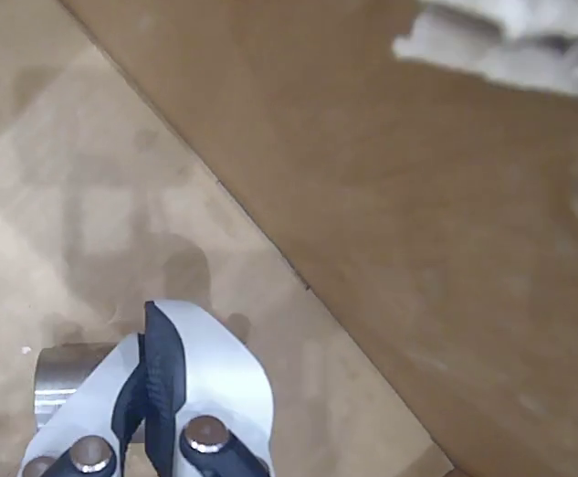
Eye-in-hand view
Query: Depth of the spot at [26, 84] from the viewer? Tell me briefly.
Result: The distance from the camera to the spot at [26, 84] is 15.8 cm.
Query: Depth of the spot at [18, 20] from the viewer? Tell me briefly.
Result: The distance from the camera to the spot at [18, 20] is 15.7 cm.
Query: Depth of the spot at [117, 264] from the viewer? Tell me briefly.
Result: The distance from the camera to the spot at [117, 264] is 17.0 cm.
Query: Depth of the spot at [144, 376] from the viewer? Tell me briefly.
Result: The distance from the camera to the spot at [144, 376] is 10.7 cm.
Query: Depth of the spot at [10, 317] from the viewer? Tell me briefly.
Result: The distance from the camera to the spot at [10, 317] is 15.6 cm.
